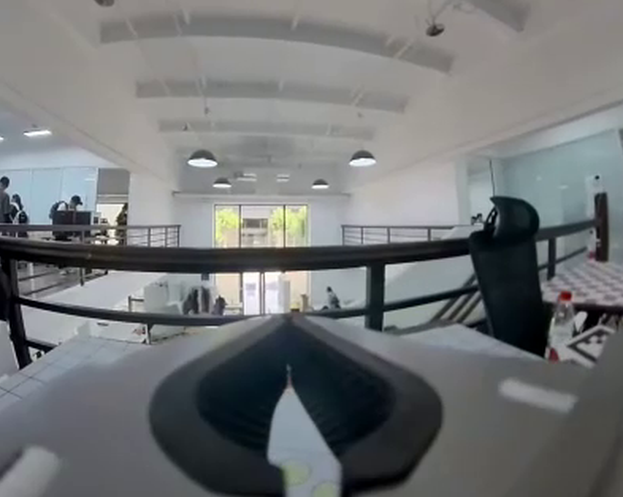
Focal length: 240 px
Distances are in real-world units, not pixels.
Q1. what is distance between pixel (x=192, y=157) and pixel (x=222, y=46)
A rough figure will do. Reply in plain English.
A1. The distance from pixel (x=192, y=157) to pixel (x=222, y=46) is 1.8 m.

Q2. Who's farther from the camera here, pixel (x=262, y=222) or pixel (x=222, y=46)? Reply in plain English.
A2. Comparing pixel (x=262, y=222) with pixel (x=222, y=46), the object at greater depth is pixel (x=262, y=222).

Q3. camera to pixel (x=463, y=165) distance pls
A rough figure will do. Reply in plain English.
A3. Looking through the camera, pixel (x=463, y=165) is about 4.0 m away.

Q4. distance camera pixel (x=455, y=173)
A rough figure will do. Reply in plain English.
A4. The distance between the lens and pixel (x=455, y=173) is 3.9 m.

